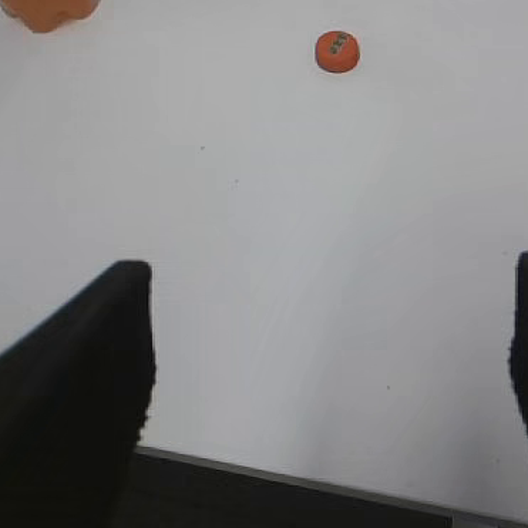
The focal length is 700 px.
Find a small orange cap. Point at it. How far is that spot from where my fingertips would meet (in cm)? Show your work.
Where the fingertips would meet: at (338, 311), depth ≈ 12.1 cm
Small orange cap: at (336, 47), depth ≈ 45.1 cm
Ahead = object depth − fingertip depth = 45.1 − 12.1 = 33.0 cm
Right of the fingertips ≈ -0.4 cm
Down from the fingertips ≈ -10.1 cm
Total distance = √(ahead² + right² + down²) = √(33.0² + (-0.4)² + (-10.1)²) = 34.5 cm
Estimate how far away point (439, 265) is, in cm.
37.2
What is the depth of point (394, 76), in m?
0.458
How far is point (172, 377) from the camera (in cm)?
33.1
